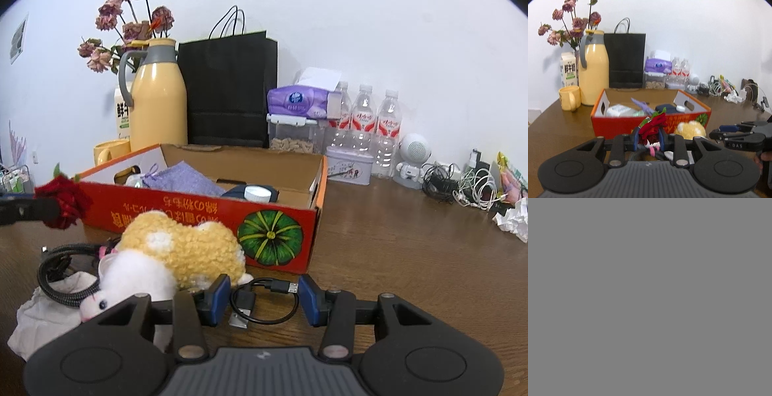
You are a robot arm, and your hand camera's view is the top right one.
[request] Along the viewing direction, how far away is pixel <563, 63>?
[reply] 38.9 centimeters.
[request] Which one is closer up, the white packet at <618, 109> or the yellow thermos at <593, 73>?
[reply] The white packet.
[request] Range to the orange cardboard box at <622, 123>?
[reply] 23.9 centimeters.
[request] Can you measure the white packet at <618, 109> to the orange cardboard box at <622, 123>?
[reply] 8.7 centimeters.
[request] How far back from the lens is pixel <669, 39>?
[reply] 63.3 centimeters.
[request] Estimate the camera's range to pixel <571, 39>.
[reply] 40.6 centimeters.
